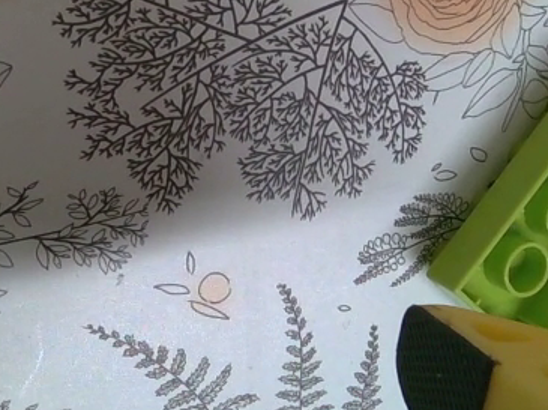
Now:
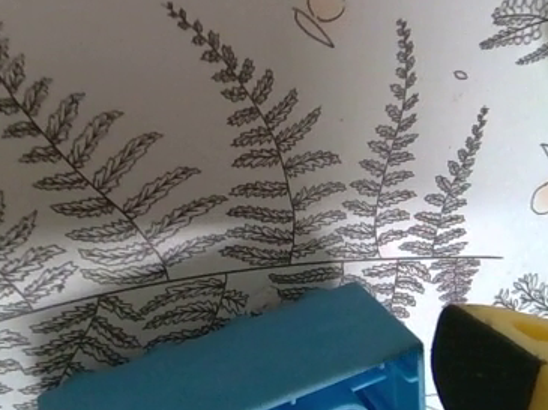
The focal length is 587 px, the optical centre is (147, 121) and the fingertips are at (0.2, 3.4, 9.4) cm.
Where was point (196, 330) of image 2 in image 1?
out of view
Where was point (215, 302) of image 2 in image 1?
out of view
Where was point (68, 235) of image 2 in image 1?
out of view
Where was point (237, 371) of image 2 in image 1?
out of view
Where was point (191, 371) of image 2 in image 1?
out of view
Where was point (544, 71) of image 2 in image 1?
[417, 285]
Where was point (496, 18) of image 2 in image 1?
[362, 259]
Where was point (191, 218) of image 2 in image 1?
out of view
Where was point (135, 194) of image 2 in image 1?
out of view
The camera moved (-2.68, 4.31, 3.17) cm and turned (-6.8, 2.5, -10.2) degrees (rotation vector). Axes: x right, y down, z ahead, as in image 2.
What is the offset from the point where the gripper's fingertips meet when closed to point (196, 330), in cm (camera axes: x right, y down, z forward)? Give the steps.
Same point in image 1: out of view, so can't triangulate
Estimated depth: about 11.3 cm
Right of the camera = (x - centre x) * depth / focal length = (196 - 147) * 11.3 / 587 = 0.9 cm
Down from the camera = (y - centre y) * depth / focal length = (330 - 121) * 11.3 / 587 = 4.0 cm
From the fingertips = (right, down, depth) - fingertips = (0.9, 4.0, 11.3) - (0.2, 3.4, 9.4) = (0.7, 0.6, 1.9) cm
Would closing now pinch that exact spot? maybe
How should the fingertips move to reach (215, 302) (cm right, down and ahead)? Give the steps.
Same point in image 1: out of view, so can't triangulate
Estimated depth: about 11.2 cm
Right of the camera = (x - centre x) * depth / focal length = (215 - 147) * 11.2 / 587 = 1.3 cm
Down from the camera = (y - centre y) * depth / focal length = (302 - 121) * 11.2 / 587 = 3.5 cm
From the fingertips = (right, down, depth) - fingertips = (1.3, 3.5, 11.2) - (0.2, 3.4, 9.4) = (1.1, 0.1, 1.8) cm
Would closing now pinch that exact spot? no
